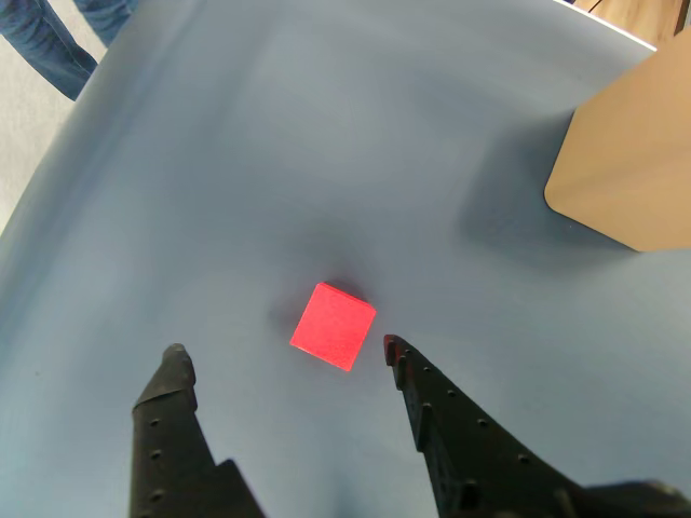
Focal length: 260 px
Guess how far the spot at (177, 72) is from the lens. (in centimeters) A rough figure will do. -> 19
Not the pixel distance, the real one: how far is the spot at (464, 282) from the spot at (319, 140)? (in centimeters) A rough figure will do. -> 14
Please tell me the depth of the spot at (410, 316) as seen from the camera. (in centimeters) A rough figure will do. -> 18
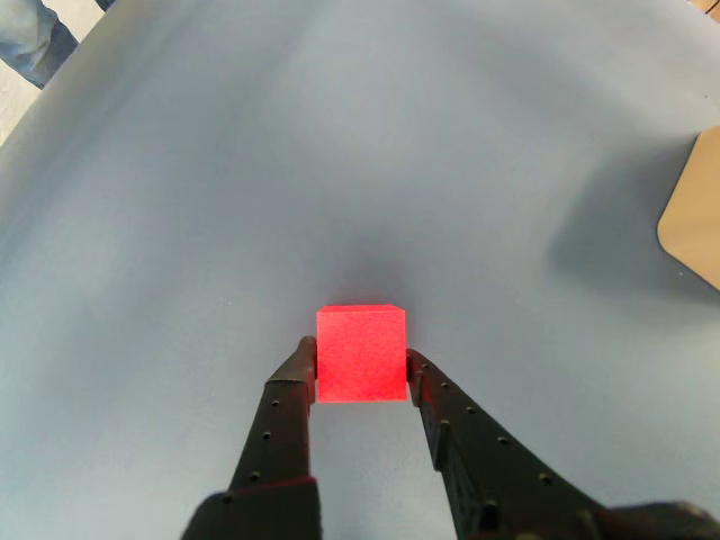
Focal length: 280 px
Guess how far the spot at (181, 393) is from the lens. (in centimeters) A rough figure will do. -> 15
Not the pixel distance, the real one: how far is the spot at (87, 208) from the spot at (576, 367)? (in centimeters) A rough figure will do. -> 30
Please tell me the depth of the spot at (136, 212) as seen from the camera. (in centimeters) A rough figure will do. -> 16
